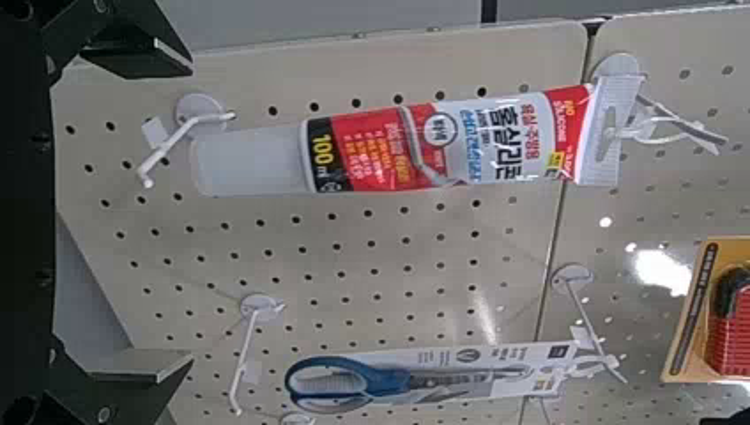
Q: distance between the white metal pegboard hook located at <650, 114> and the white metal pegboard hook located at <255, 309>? About 32.8 cm
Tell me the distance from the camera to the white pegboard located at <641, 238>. About 33.0 cm
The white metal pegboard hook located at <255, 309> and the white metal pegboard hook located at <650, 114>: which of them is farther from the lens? The white metal pegboard hook located at <255, 309>
